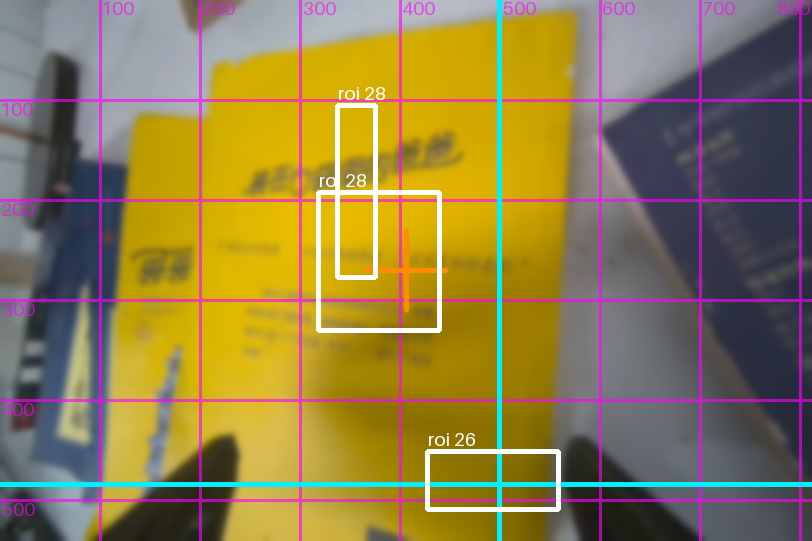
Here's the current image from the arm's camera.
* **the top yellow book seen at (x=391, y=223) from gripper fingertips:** 6 cm
